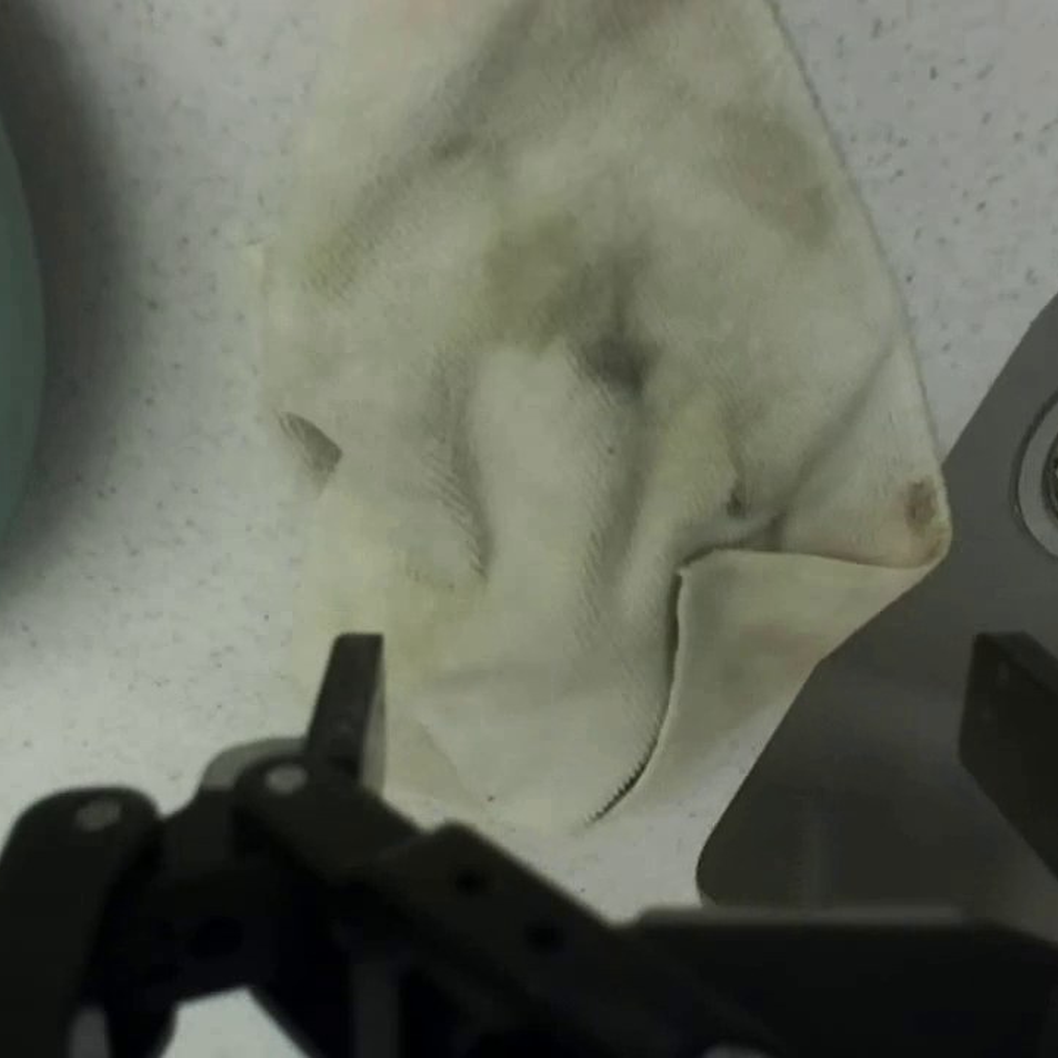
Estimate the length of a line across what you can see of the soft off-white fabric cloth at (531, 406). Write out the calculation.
Real span ≈ 15.0 cm
Endpoints: (284, 430), (916, 369)
Apparent span = sqrt((916 - 284)^2 + (430 - 369)^2) = 635 px
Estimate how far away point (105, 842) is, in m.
0.104
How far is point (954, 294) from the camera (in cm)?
25.0
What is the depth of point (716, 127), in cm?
22.6
